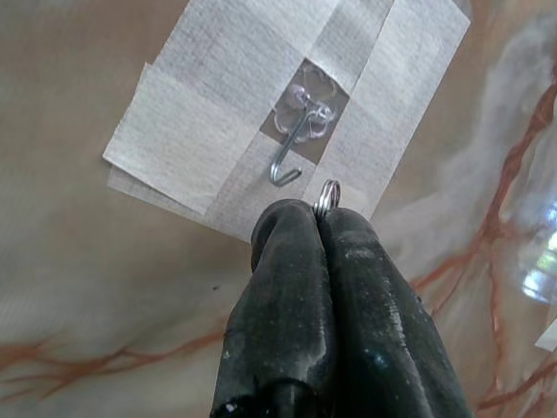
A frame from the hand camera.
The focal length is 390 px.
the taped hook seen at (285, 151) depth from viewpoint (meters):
0.125
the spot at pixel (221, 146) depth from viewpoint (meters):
0.115
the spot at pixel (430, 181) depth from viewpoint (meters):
0.162
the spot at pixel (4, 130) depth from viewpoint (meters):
0.090
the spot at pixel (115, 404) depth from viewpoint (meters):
0.141
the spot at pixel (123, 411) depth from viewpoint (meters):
0.144
